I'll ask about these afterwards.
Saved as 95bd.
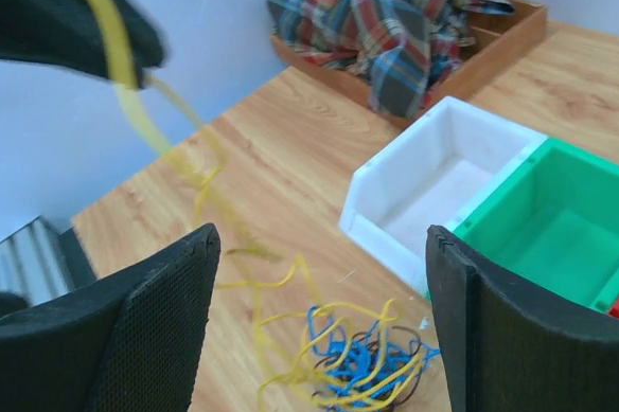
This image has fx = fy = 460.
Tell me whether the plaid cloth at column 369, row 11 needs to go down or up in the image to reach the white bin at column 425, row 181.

down

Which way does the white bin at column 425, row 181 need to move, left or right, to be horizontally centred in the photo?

left

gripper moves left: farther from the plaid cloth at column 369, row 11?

Yes

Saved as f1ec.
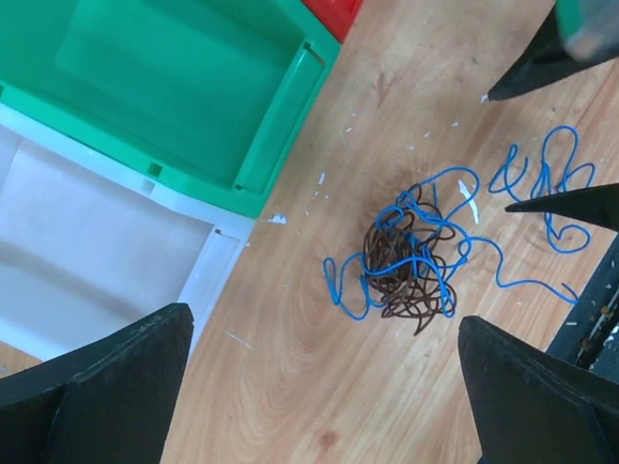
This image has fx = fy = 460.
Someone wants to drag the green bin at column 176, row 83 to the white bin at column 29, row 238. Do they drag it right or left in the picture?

left

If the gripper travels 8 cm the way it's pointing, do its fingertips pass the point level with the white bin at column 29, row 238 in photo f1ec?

No

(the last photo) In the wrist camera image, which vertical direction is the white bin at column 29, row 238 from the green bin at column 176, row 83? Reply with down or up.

down

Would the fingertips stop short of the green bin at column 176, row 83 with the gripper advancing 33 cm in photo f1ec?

No

